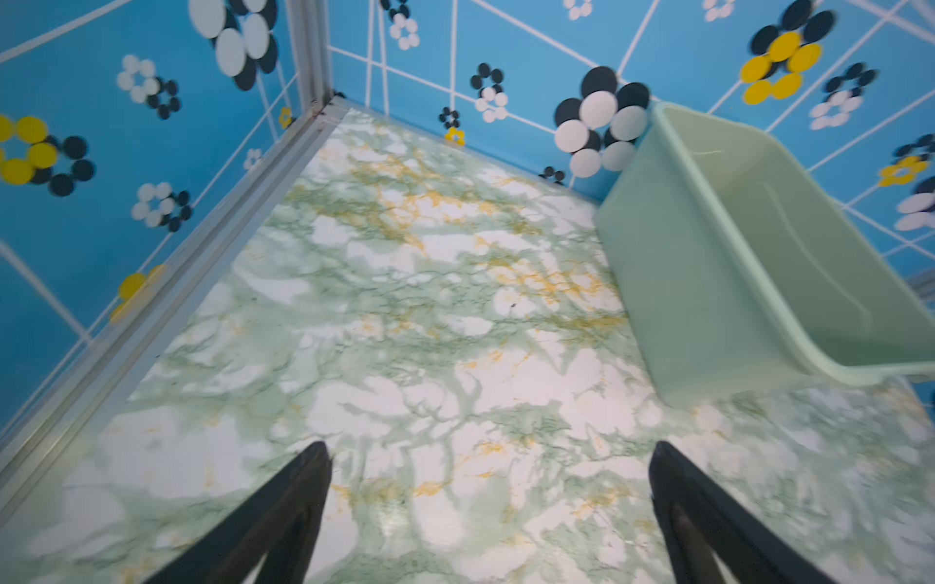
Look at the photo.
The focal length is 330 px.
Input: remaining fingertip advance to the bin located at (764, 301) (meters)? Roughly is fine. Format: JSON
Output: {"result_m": 0.17}
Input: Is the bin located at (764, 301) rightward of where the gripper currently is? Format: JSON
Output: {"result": true}
